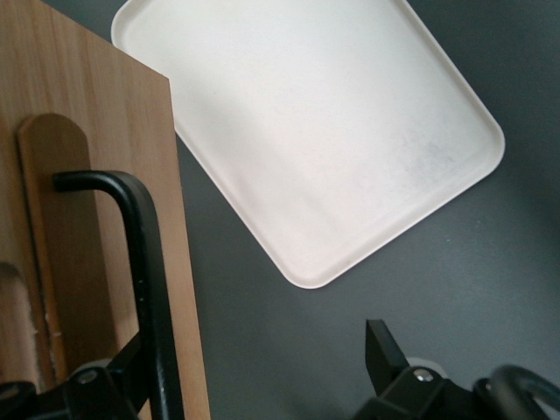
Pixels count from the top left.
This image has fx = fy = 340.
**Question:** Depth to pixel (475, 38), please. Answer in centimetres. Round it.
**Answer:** 33 centimetres

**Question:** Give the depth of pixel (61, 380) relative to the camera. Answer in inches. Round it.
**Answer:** 5 inches

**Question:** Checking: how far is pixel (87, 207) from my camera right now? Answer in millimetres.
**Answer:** 142 millimetres

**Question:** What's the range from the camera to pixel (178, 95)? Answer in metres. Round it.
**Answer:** 0.38 metres

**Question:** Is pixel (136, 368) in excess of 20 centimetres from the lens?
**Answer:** no

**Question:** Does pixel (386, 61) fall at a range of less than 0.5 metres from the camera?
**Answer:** yes

